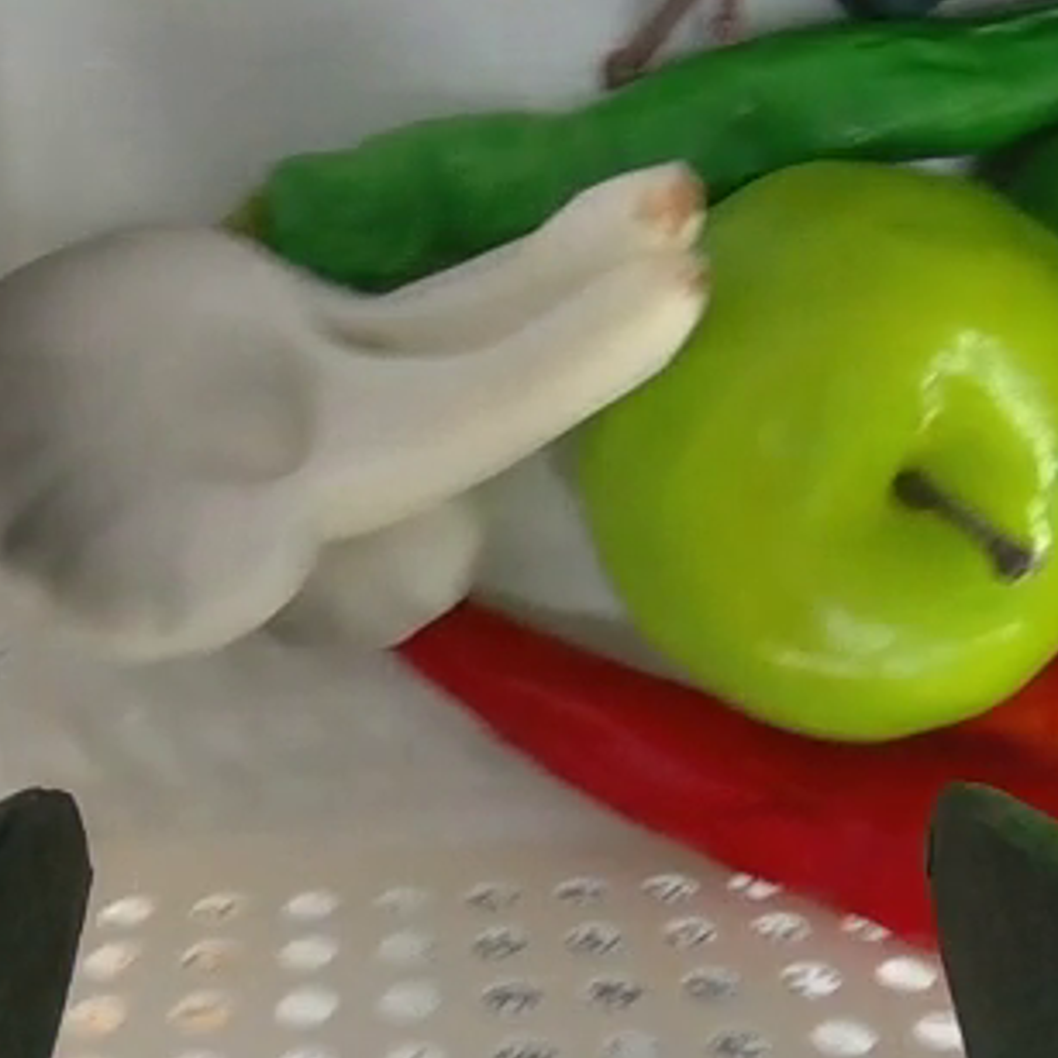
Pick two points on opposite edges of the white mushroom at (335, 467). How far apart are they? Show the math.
Real size ≈ 5.2 cm
Opposite edges: (313, 282), (355, 634)
Size in the image = √((355 - 313)² + (634 - 282)²) = 354 px
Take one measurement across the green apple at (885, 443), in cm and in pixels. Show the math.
Real size ≈ 7.4 cm
Opposite edges: (731, 705), (1022, 213)
Size in the image = √((1022 - 731)² + (705 - 213)²) = 572 px
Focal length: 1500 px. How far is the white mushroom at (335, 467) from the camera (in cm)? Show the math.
Depth = focal length × real size / size in the image = 1500 × 5.2 / 354 = 22.0 cm
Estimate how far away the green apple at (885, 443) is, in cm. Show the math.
Depth = focal length × real size / size in the image = 1500 × 7.4 / 572 = 19.4 cm
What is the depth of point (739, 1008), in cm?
21.1
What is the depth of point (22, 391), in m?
0.195
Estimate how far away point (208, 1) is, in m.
0.227
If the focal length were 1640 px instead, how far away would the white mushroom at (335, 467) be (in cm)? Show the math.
Depth = focal length × real size / size in the image = 1640 × 5.2 / 354 = 24.1 cm
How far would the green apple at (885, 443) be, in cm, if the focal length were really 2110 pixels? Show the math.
Depth = focal length × real size / size in the image = 2110 × 7.4 / 572 = 27.3 cm
